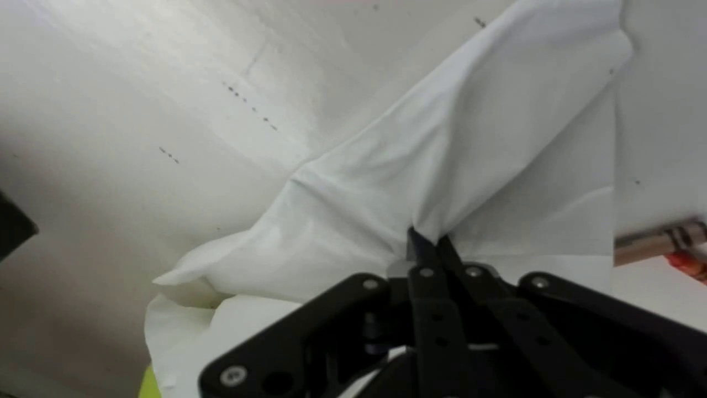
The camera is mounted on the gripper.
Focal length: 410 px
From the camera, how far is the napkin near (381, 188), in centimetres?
15.6

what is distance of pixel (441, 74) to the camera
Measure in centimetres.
13.5

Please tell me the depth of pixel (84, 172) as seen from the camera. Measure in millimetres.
165

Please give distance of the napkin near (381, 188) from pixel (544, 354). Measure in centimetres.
8.6

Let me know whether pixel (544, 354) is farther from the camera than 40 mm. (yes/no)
yes

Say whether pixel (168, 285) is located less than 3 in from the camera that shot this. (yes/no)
no

